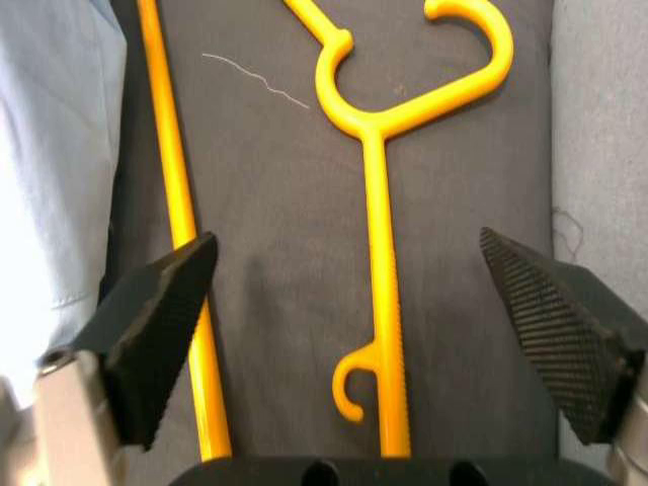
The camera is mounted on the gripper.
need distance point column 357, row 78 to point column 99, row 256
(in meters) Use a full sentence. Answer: The segment joining point column 357, row 78 and point column 99, row 256 has a length of 0.147 meters.
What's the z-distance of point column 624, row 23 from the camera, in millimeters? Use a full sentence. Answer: Measured from the camera, point column 624, row 23 is 141 millimeters away.
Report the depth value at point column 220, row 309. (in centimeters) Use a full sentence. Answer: The camera sees point column 220, row 309 at a depth of 15.5 centimeters.
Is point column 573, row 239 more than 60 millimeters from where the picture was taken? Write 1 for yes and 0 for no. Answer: 1
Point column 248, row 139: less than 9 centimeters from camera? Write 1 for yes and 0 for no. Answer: 0
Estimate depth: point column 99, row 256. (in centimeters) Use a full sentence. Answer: The camera sees point column 99, row 256 at a depth of 15.0 centimeters.
